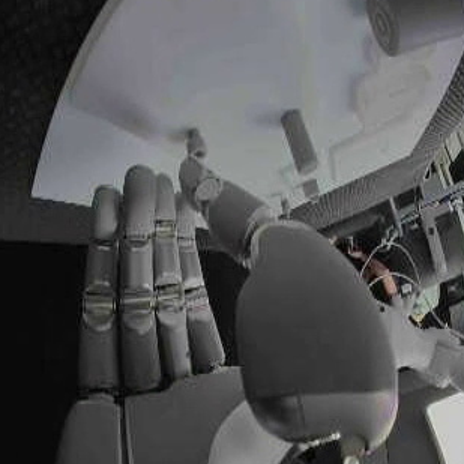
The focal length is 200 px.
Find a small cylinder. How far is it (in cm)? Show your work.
Position in the image: (299, 140)
Endpoints: (289, 111), (310, 173)
Span in the image = sqrt((310 - 289)^2 + (173 - 111)^2) = 65 px
Real span: about 4.2 cm
Distance = focal length * real span / span in the image = 200 * 4.2 / 65 = 12.9 cm
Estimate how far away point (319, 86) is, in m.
0.121
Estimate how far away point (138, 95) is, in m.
0.092
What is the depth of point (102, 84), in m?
0.077
